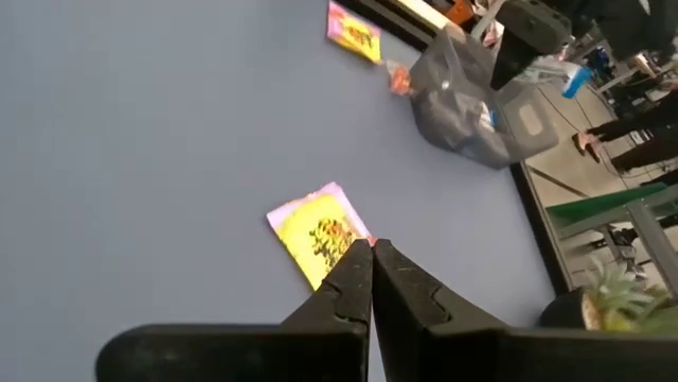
The range from the camera to the spot at pixel (332,53) is 0.391 metres.
Of the spot at pixel (195,255) and the yellow packet at (321,233), the camera is closer to the spot at pixel (195,255).
The depth of the spot at pixel (135,91) is 0.233 metres.
